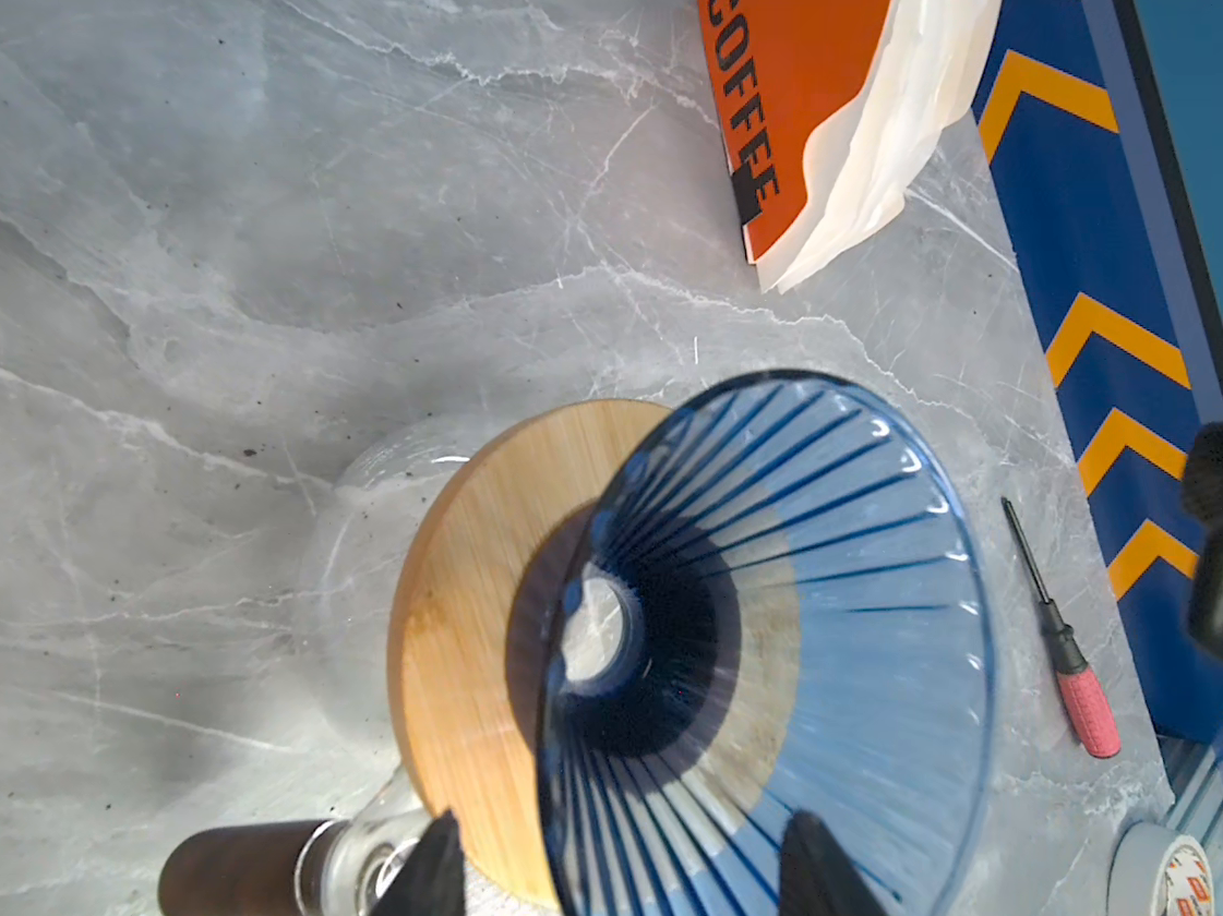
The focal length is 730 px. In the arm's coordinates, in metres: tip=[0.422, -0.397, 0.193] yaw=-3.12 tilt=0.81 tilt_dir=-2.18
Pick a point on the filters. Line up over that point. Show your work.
Filters: at (911, 68)
Spot straight below the gripper: (470, 765)
Offset right in the picture ~ 0.168 m
Offset up in the picture ~ 0.203 m
Picture right, in the arm's axes = (cos(yaw), sin(yaw)) = (cos(-3.12), sin(-3.12)) = (-1.000, -0.022)
Picture up, in the arm's axes = (-sin(yaw), cos(yaw)) = (0.022, -1.000)
Move = offset right * picture right + offset up * picture up = 0.168 * (-1.000, -0.022) + 0.203 * (0.022, -1.000) = (-0.164, -0.207) m
New position = tip + move = (0.422, -0.397) + (-0.164, -0.207) = (0.258, -0.604) m
Length of the move = sqrt((-0.164)**2 + (-0.207)**2) = 0.264 m
Lined up before the move (within 0.02 m)? 0.264 >= 0.02, so no
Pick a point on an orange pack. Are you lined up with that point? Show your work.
Orange pack: at (802, 24)
Spot straight below the gripper: (470, 765)
Offset right in the picture ~ 0.151 m
Offset up in the picture ~ 0.236 m
Picture right, in the arm's axes = (cos(yaw), sin(yaw)) = (cos(-3.12), sin(-3.12)) = (-1.000, -0.022)
Picture up, in the arm's axes = (-sin(yaw), cos(yaw)) = (0.022, -1.000)
Move = offset right * picture right + offset up * picture up = 0.151 * (-1.000, -0.022) + 0.236 * (0.022, -1.000) = (-0.146, -0.239) m
New position = tip + move = (0.422, -0.397) + (-0.146, -0.239) = (0.276, -0.636) m
Length of the move = sqrt((-0.146)**2 + (-0.239)**2) = 0.280 m
Lined up (within 0.02 m)? 0.280 >= 0.02, so no
